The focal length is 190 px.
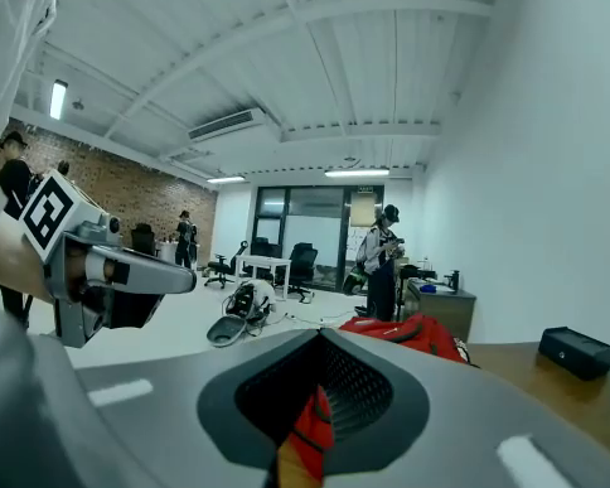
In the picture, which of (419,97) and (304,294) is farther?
(304,294)

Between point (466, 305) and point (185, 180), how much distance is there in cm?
621.9

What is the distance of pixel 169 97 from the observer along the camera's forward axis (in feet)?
6.718

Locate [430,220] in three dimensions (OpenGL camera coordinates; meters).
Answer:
(1.997, 0.381, -2.666)

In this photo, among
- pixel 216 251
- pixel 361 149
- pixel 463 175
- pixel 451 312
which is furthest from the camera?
pixel 216 251

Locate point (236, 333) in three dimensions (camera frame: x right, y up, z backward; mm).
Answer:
(-695, -890, -1782)

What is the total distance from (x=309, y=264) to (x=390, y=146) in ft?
8.780

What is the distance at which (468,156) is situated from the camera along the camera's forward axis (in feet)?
4.394

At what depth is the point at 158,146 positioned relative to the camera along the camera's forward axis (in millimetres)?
3378

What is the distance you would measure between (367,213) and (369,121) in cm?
215.7

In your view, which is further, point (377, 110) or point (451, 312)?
point (377, 110)

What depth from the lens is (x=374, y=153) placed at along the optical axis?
323.6cm

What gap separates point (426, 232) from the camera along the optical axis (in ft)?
9.370

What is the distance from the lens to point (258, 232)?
519.1cm

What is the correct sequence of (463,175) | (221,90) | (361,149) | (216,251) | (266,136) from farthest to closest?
(216,251), (361,149), (266,136), (221,90), (463,175)

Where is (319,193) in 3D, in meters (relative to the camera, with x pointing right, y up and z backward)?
(0.354, 1.267, -4.682)

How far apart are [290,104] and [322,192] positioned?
2.549 m

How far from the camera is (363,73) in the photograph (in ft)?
5.136

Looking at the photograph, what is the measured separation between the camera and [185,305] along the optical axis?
2.589 m

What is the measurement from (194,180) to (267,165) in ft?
7.175

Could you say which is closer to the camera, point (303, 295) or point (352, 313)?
point (352, 313)

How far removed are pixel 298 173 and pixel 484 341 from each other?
4547 millimetres

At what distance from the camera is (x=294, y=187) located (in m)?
4.954
